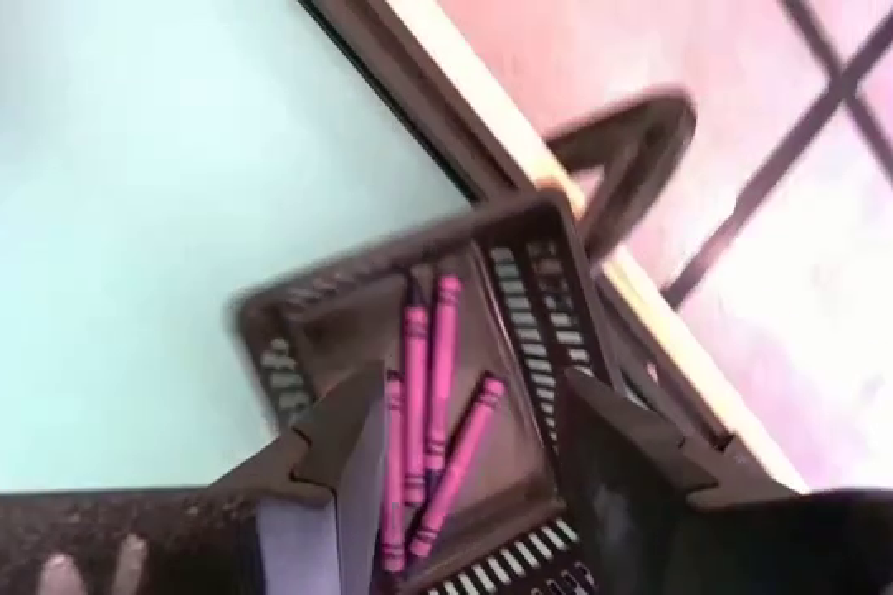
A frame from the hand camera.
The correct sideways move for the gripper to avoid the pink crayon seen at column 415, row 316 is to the right.
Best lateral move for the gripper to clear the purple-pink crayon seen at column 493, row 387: left.
